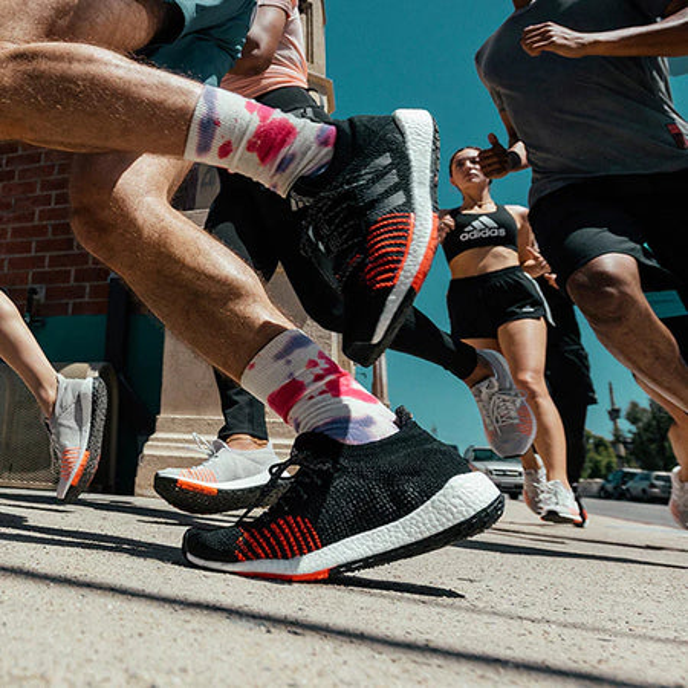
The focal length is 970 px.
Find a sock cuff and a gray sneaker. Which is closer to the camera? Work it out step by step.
Sock cuff: at (266, 360), depth ≈ 96.8 cm
Gray sneaker: at (220, 480), depth ≈ 134.3 cm
Depths: 96.8 < 134.3
Answer: sock cuff
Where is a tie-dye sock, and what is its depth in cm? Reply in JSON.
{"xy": [315, 392], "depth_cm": 95.2}
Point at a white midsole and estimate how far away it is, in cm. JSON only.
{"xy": [381, 537], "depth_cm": 88.4}
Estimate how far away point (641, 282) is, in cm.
133.0
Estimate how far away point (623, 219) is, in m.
1.39
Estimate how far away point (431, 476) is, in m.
0.90
